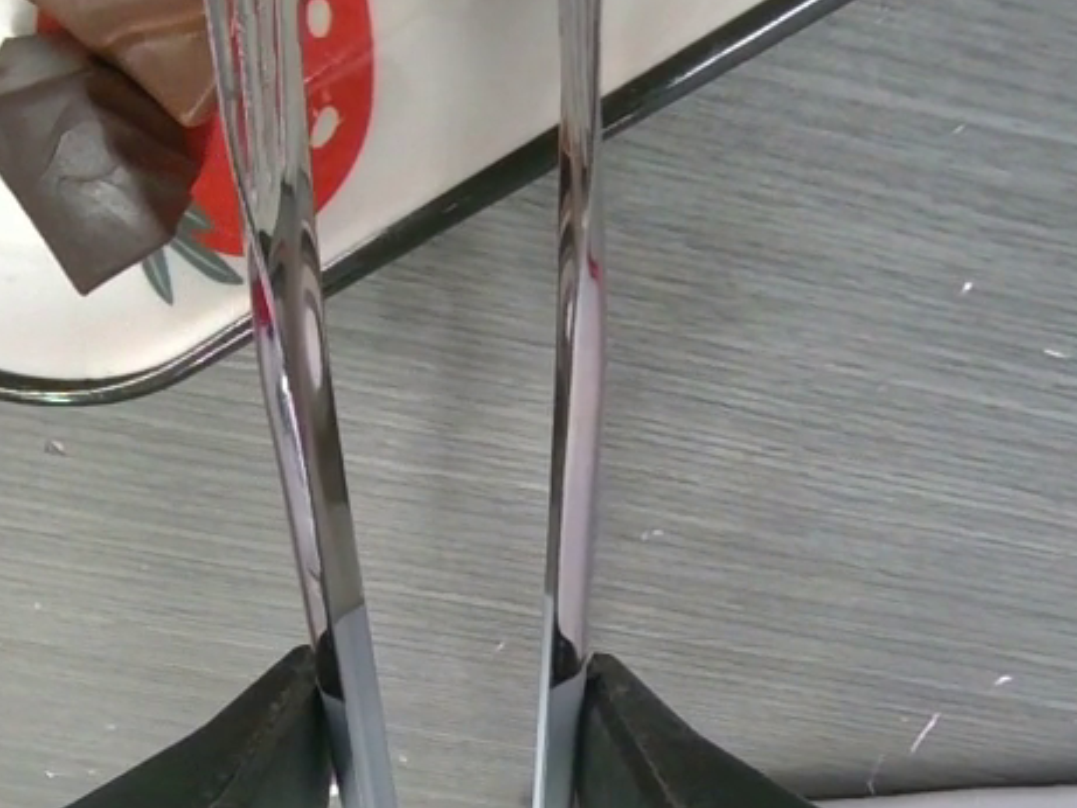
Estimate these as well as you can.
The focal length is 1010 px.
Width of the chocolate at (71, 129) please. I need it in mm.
21 millimetres
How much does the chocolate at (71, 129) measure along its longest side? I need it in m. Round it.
0.03 metres
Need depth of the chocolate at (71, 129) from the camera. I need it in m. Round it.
0.12 metres
